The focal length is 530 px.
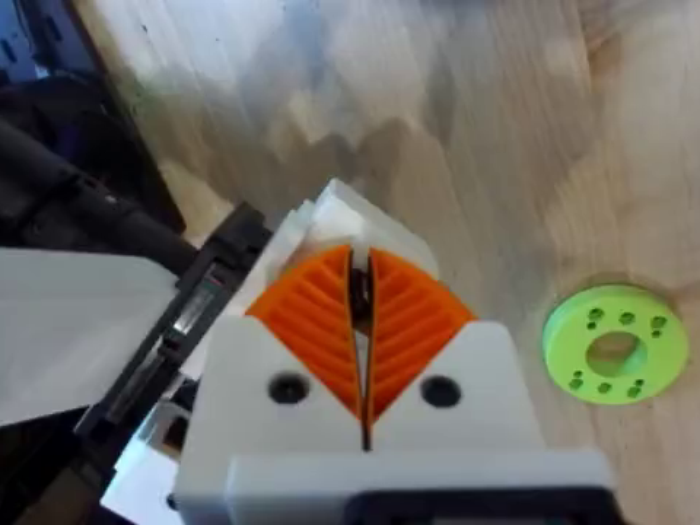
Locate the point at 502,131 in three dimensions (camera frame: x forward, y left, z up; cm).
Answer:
(32.8, -9.4, 8.1)

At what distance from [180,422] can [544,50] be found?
277mm

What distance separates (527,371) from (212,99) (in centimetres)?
29.8

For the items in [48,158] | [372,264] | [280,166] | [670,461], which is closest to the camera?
[372,264]

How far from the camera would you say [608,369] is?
1.233 feet

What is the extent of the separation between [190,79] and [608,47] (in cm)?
25.6

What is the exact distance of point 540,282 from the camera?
0.368 metres

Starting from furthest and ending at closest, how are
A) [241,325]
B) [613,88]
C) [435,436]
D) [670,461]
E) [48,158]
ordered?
[670,461]
[613,88]
[48,158]
[241,325]
[435,436]

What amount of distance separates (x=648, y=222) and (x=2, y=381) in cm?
34.6

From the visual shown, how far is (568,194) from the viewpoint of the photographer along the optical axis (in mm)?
338

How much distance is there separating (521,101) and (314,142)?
132 millimetres

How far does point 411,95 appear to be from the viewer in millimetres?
329

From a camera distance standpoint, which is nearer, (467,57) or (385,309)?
(385,309)

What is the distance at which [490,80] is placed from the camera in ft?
1.039

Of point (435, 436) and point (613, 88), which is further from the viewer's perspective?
point (613, 88)

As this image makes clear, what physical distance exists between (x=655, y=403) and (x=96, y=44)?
0.466 meters

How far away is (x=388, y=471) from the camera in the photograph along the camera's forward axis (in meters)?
0.096

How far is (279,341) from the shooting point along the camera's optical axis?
0.155m

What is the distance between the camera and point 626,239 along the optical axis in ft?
1.127

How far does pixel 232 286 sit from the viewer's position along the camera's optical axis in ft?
0.628

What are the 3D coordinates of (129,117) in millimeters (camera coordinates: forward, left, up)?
(367, 153, 100)

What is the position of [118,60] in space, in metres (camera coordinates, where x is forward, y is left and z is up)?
(0.354, 0.154, 0.135)

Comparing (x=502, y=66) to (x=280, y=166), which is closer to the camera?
(x=502, y=66)
